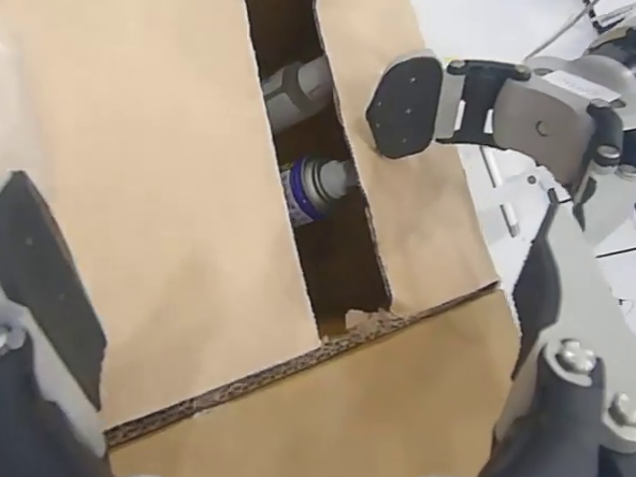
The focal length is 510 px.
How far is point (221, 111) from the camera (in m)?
0.20
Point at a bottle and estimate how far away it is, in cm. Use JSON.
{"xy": [295, 88], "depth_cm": 34.0}
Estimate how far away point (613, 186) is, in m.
0.22
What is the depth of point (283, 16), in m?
0.38
